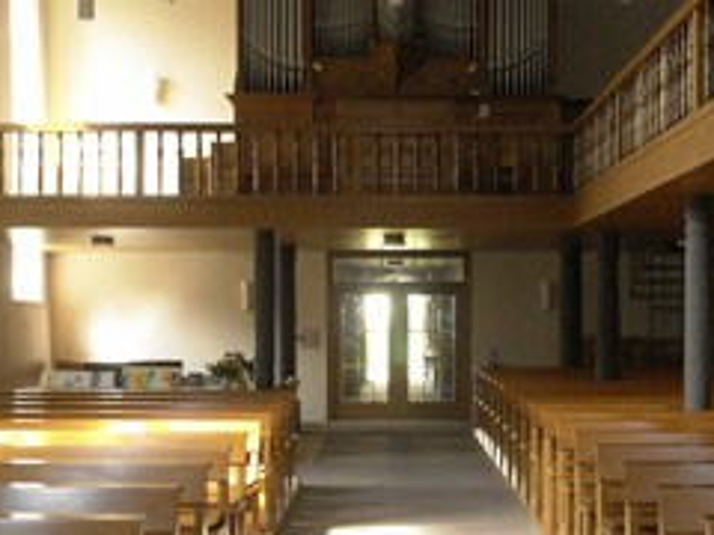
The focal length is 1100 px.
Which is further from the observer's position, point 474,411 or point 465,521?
point 474,411

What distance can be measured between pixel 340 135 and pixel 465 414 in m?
5.70

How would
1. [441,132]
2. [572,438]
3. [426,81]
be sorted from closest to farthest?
[572,438] < [441,132] < [426,81]

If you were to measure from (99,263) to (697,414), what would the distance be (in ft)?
35.3

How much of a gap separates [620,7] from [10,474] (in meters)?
13.0

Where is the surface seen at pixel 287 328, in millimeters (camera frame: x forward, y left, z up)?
(13753, 866, -774)

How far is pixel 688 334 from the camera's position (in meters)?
8.14

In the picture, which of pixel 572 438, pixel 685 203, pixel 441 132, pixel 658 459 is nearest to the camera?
pixel 658 459

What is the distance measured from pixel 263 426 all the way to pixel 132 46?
970 centimetres

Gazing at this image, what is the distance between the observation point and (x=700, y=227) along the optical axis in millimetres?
8094

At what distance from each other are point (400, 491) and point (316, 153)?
13.1 feet

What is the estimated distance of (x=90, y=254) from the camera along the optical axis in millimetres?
16253

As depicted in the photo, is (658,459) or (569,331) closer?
(658,459)

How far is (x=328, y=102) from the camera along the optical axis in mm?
14063

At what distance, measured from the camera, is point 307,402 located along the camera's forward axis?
16381 millimetres

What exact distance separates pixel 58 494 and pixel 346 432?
1095 cm

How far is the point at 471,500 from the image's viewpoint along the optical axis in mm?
9412

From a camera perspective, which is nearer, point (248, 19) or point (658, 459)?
point (658, 459)

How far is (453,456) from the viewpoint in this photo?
41.2 feet

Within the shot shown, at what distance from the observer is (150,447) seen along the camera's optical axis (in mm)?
5941

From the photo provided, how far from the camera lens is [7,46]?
1421 cm

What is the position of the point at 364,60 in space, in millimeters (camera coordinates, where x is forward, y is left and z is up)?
(14134, -107, 2612)

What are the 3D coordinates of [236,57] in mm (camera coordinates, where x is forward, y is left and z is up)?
(15419, 1649, 2877)
